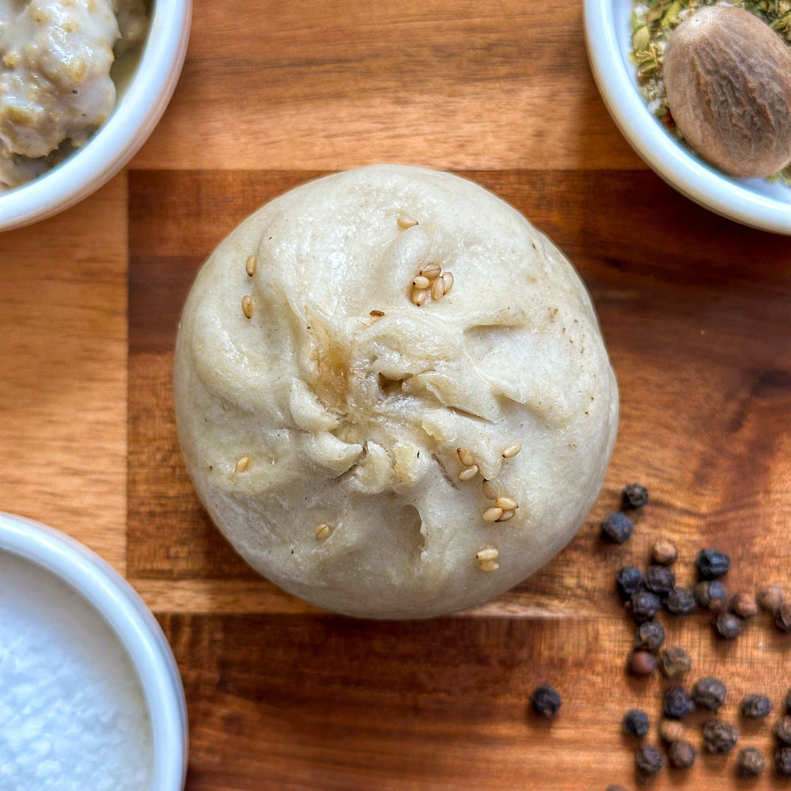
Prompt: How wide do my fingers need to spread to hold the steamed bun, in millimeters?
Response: 67 millimeters

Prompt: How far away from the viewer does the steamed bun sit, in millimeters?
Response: 195 millimeters

